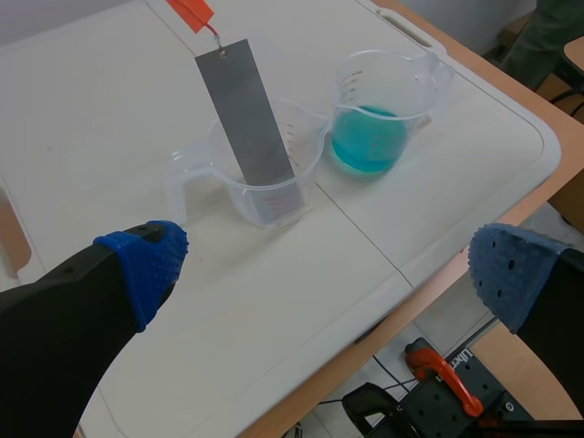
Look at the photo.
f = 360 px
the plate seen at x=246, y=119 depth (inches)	11.9
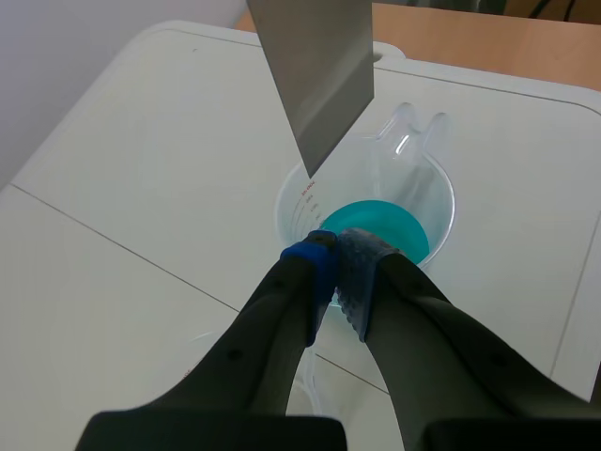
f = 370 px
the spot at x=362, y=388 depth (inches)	9.5
